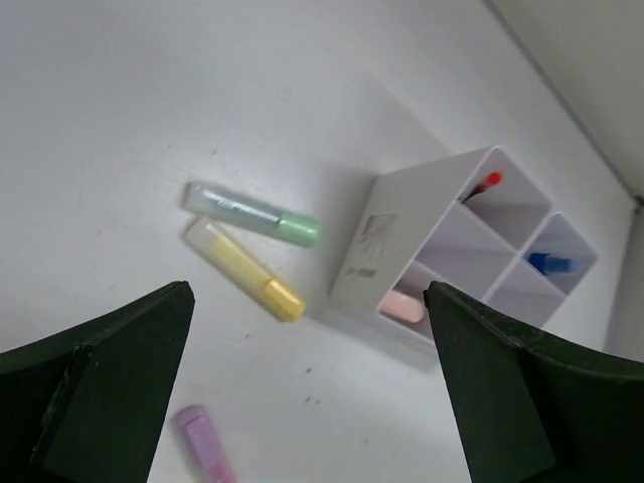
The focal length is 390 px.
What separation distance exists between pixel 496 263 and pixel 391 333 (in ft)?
0.422

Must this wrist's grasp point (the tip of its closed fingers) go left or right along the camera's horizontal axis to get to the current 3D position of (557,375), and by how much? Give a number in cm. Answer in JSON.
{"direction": "right", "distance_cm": 4.7}

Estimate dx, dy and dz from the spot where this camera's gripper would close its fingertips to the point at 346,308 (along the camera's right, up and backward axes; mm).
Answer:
(25, -39, -205)

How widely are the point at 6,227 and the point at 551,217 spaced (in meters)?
0.411

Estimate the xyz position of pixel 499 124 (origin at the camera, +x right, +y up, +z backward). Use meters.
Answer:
(0.228, 0.160, -0.511)

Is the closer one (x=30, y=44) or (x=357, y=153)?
(x=30, y=44)

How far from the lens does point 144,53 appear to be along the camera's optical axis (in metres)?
0.281

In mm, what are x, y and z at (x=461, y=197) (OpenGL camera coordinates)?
(116, 42, -334)

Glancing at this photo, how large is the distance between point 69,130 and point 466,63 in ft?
1.404

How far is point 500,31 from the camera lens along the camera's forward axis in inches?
20.14

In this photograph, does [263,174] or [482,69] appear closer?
[263,174]

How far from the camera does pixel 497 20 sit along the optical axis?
1.671 ft

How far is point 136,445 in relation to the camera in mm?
106

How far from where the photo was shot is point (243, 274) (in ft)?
1.026

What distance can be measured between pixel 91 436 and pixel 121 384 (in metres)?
0.014

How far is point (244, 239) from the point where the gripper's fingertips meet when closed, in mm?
185

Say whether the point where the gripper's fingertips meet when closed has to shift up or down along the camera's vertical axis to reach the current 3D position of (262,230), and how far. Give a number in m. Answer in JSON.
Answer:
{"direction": "up", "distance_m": 0.030}

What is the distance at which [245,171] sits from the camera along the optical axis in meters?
0.323

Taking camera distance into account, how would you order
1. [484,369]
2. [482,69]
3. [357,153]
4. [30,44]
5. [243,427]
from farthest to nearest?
[482,69]
[357,153]
[243,427]
[30,44]
[484,369]

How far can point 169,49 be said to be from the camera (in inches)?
11.42

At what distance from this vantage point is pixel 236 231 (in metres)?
0.320

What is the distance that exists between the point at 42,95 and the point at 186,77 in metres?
0.095

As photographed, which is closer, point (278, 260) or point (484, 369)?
point (484, 369)

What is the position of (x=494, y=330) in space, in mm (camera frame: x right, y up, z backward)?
(41, -20, -95)

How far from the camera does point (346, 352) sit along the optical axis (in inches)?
15.02

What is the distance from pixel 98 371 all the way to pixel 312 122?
30.7cm

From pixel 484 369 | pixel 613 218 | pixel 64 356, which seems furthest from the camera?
pixel 613 218
